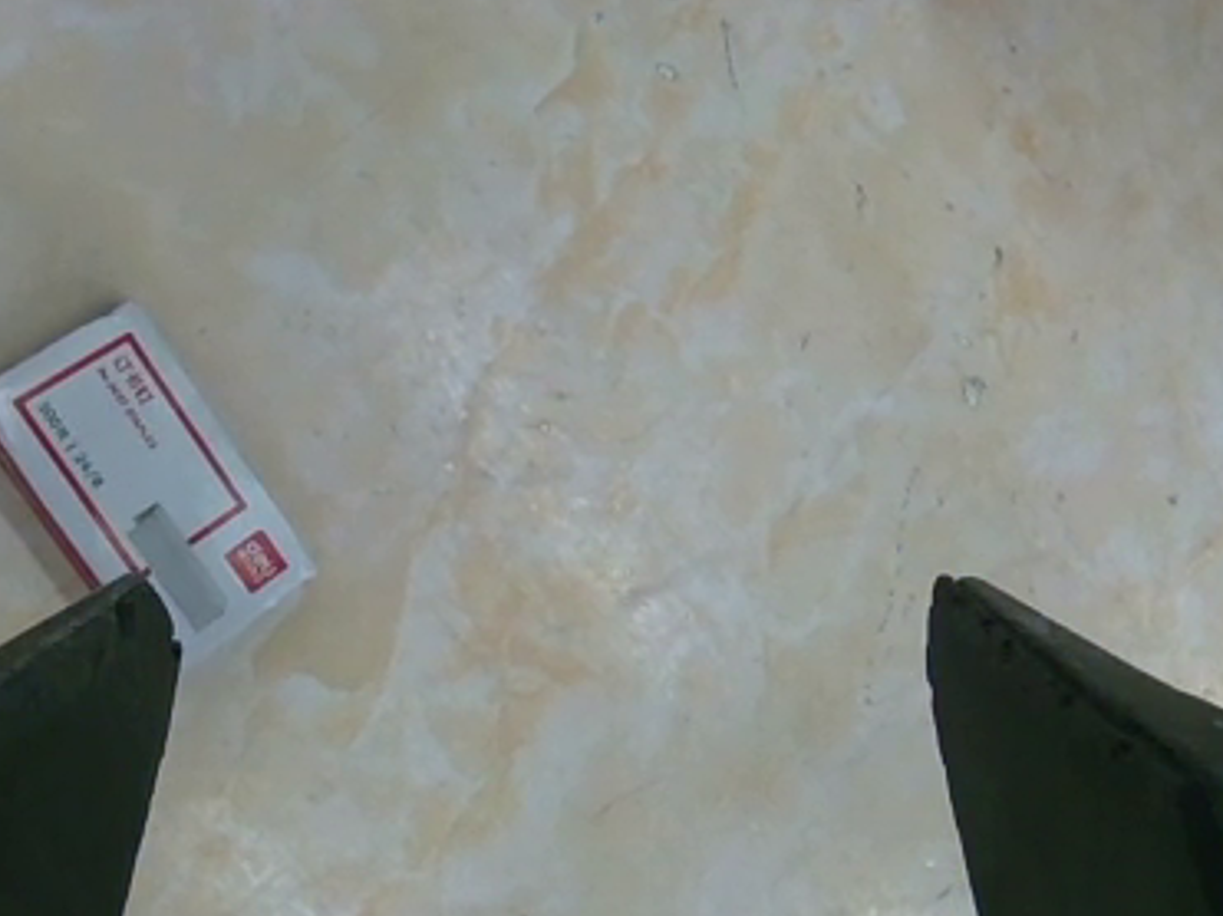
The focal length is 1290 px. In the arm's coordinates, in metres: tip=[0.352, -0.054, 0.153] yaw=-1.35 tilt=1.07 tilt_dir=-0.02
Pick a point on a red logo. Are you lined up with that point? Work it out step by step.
Red logo: pixel (252, 561)
Going straight down, the gripper lands at: (302, 628)
Error right in the image ≈ -0.013 m
Error up in the image ≈ 0.013 m
Image right, in the arm's axes = (cos(yaw), sin(yaw)) = (cos(-1.35), sin(-1.35)) = (0.219, -0.976)
Image up, in the arm's axes = (-sin(yaw), cos(yaw)) = (0.976, 0.219)
Move = error right × image right + error up × image up = -0.013 × (0.219, -0.976) + 0.013 × (0.976, 0.219) = (0.010, 0.016) m
New position = tip + move = (0.352, -0.054) + (0.010, 0.016) = (0.362, -0.038) m
Distance to move = √(0.010² + 0.016²) = 0.019 m
Lined up (within 0.02 m)? 0.019 < 0.02, so yes
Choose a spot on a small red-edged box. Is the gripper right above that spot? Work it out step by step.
Small red-edged box: pixel (136, 479)
Going straight down, the gripper lands at: (302, 628)
Error right in the image ≈ -0.038 m
Error up in the image ≈ 0.029 m
Image right, in the arm's axes = (cos(yaw), sin(yaw)) = (cos(-1.35), sin(-1.35)) = (0.219, -0.976)
Image up, in the arm's axes = (-sin(yaw), cos(yaw)) = (0.976, 0.219)
Move = error right × image right + error up × image up = -0.038 × (0.219, -0.976) + 0.029 × (0.976, 0.219) = (0.020, 0.043) m
New position = tip + move = (0.352, -0.054) + (0.020, 0.043) = (0.372, -0.011) m
Distance to move = √(0.020² + 0.043²) = 0.047 m
Lined up (within 0.02 m)? 0.047 ≥ 0.02, so no
